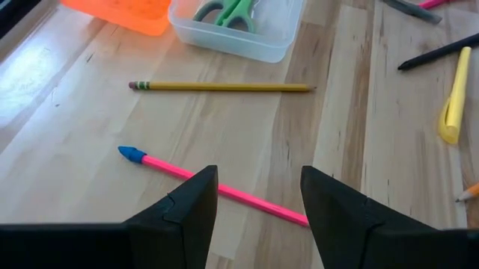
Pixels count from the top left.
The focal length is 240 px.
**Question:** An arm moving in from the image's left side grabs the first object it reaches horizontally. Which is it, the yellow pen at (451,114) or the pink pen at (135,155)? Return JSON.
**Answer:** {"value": "the pink pen"}

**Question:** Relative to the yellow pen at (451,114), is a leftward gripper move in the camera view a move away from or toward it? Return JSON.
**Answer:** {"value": "away from"}

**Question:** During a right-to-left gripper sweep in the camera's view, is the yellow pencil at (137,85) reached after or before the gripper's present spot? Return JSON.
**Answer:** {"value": "after"}

